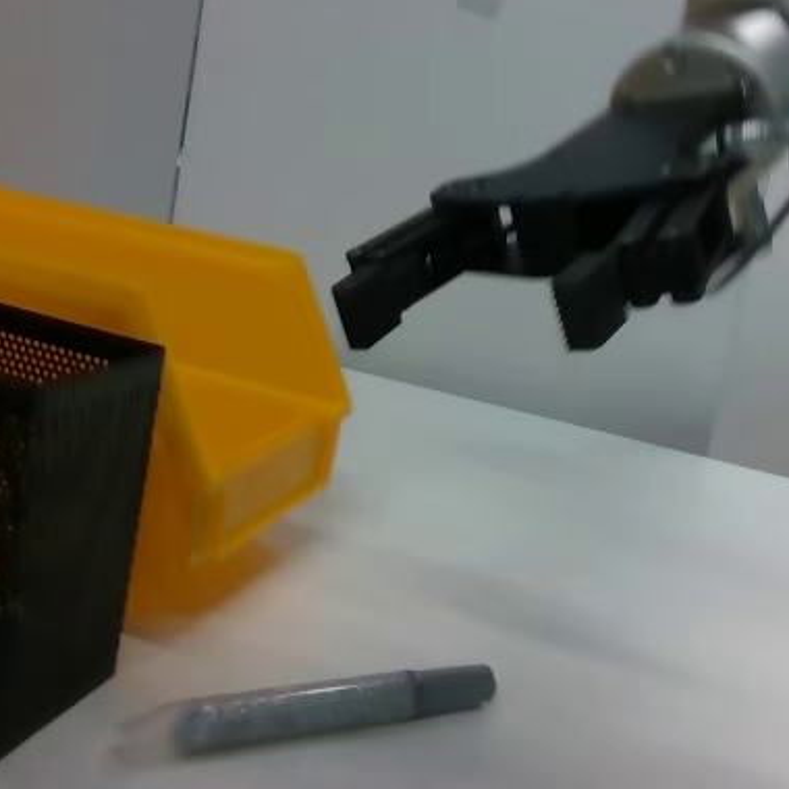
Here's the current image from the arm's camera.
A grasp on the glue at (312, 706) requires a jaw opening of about 1.6 cm.
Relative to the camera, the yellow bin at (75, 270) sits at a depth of 42.9 cm.
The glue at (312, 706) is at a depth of 38.8 cm.
